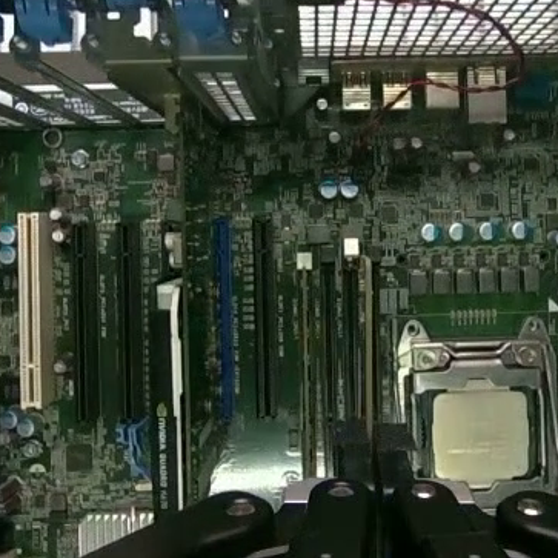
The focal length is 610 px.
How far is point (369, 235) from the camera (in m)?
0.282
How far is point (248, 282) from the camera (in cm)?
27.9
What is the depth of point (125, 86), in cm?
19.5
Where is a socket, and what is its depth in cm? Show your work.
Location: (478, 429)
Edges: (401, 418), (557, 404)
Apparent size = sqrt((557 - 401)^2 + (418 - 404)^2) = 157 px
Real size ≈ 7.2 cm
Depth = focal length * real size / apparent size = 610 * 7.2 / 157 = 28.0 cm
